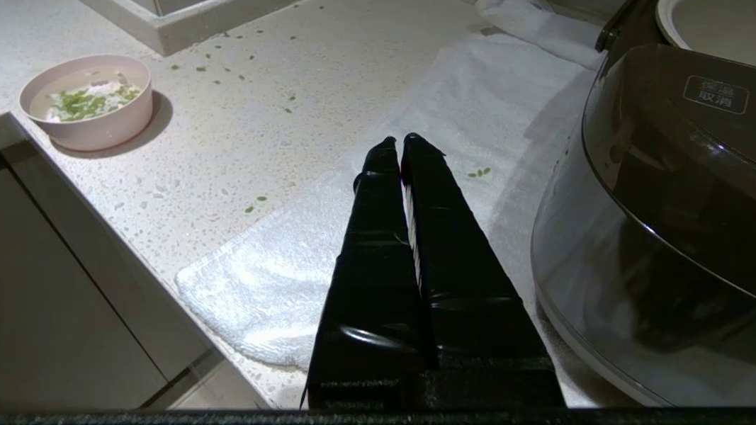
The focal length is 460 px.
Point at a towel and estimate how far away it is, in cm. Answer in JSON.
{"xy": [494, 101], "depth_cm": 51.6}
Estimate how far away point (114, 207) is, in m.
0.406
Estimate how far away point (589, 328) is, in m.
0.254
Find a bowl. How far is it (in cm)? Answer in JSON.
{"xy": [94, 133], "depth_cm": 43.4}
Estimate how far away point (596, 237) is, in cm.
23.2
